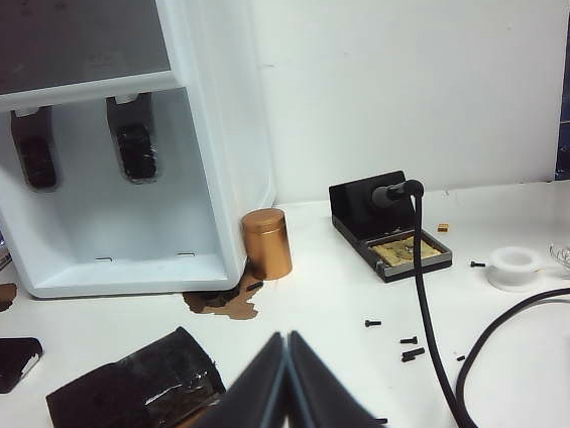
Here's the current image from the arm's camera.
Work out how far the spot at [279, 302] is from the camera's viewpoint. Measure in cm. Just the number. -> 44.0
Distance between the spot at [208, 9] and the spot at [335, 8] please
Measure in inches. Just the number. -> 9.1
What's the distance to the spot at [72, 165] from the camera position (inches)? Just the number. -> 20.2
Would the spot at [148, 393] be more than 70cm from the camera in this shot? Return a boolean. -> False
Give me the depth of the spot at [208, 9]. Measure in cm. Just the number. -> 44.6
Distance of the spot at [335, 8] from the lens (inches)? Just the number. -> 24.2
